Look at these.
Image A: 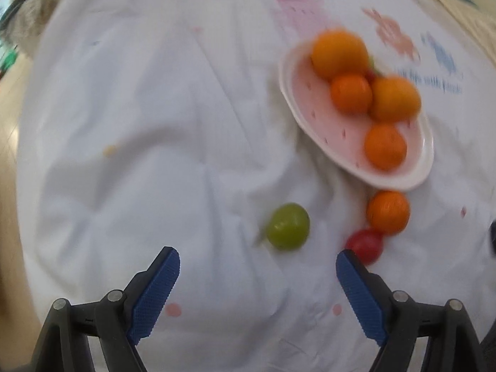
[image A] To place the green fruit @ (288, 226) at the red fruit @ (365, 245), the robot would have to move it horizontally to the right in the image.
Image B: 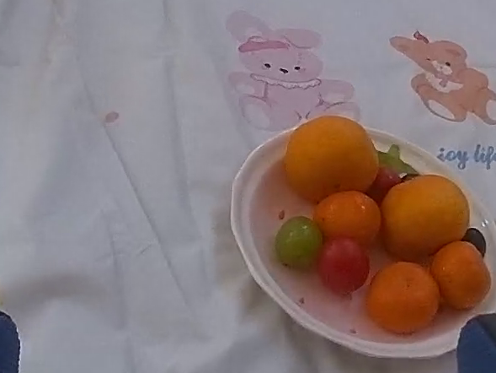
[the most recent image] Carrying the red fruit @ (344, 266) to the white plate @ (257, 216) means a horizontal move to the left in the frame.
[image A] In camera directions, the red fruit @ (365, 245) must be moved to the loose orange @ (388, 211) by 19 millimetres right, 27 millimetres up and 2 millimetres back.
